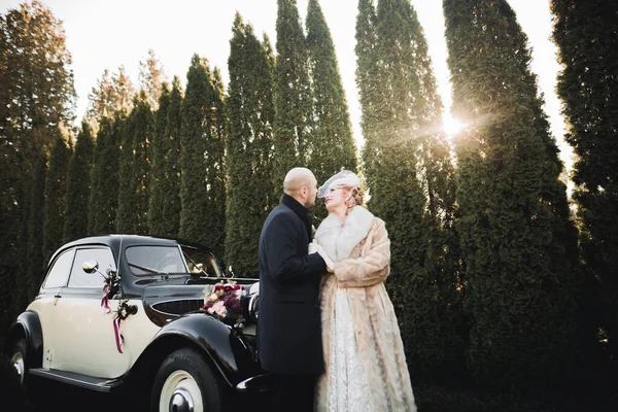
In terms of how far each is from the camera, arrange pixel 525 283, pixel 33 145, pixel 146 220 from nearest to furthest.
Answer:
pixel 525 283, pixel 146 220, pixel 33 145

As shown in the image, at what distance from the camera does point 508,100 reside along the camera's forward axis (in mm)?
5016

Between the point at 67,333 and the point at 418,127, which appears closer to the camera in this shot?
the point at 67,333

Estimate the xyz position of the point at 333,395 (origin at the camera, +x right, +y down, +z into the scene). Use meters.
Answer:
(0.15, 1.21, 2.23)

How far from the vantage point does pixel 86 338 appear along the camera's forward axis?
12.2 ft

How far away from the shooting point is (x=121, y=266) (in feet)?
12.1

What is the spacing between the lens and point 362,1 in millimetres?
7090

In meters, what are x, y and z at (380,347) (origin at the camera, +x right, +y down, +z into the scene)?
(0.48, 0.96, 2.36)

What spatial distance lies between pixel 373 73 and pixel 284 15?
9.87 ft

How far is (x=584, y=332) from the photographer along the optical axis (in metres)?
4.47

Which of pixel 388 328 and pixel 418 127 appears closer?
pixel 388 328

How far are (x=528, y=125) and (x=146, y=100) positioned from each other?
9938 millimetres

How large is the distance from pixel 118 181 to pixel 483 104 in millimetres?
10008

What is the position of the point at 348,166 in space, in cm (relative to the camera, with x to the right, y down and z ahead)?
(81, -81, 716)

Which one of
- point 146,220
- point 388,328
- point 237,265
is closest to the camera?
point 388,328

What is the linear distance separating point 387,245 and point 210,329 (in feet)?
4.95

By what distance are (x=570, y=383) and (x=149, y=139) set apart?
10.7 meters

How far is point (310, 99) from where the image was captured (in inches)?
300

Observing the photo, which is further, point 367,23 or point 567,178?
point 367,23

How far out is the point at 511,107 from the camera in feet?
16.4

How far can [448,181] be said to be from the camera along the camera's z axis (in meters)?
5.87

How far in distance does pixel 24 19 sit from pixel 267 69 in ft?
52.8

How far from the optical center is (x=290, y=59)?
785cm
